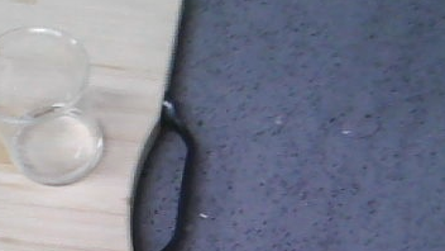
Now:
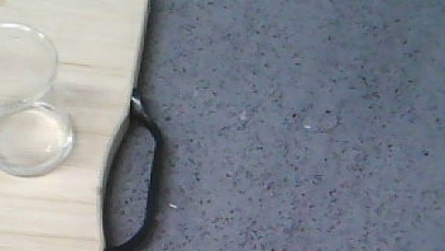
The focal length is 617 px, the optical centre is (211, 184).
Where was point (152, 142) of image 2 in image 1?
[183, 148]
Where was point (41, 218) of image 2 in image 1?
[68, 229]
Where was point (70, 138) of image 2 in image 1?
[99, 145]
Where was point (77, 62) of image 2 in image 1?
[107, 64]
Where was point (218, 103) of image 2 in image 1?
[252, 106]
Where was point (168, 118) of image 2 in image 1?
[201, 122]
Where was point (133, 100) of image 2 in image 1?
[165, 104]
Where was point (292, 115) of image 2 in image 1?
[330, 120]
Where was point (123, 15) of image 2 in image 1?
[155, 14]
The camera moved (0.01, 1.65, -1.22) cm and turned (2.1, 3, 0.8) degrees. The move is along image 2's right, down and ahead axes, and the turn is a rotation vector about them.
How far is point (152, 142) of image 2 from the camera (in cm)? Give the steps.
Match in image 1: (183, 148)
Lens distortion: small
Corrected for the turn = (183, 148) rotated by (-2.1, -3, -0.8) degrees = (150, 171)
Parallax in y = 171 − 142 = 29 px
Pixels from centre = 171 − 184 = -13 px
Depth = (focal length × move down − pixels from centre × move ahead) / parallax = (617 × 1.65 − (-13) × (-1.22)) / 29 = (1018.05 − 15.86) / 29 = 1002.19 / 29 = 34.6 cm
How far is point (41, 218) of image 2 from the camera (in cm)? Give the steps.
Match in image 1: (68, 229)
Lens distortion: small
Corrected for the turn = (68, 229) rotated by (-2.1, -3, -0.8) degrees = (34, 255)
Parallax in y = 255 − 218 = 37 px
Pixels from centre = 255 − 184 = 71 px
Depth = (focal length × move down − pixels from centre × move ahead) / parallax = (617 × 1.65 − 71 × (-1.22)) / 37 = (1018.05 − (-86.62)) / 37 = 1104.67 / 37 = 29.9 cm
